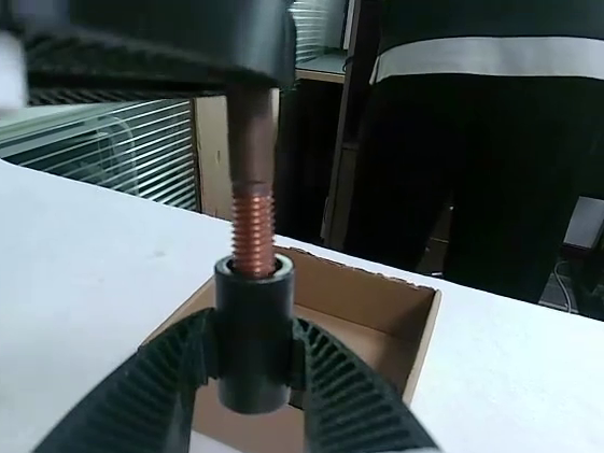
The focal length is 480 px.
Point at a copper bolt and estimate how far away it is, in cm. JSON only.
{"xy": [251, 116], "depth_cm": 11.3}
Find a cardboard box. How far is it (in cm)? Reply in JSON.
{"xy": [380, 315], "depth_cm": 38.0}
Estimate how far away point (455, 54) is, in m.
0.613
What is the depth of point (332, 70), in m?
1.396
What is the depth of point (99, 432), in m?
0.088
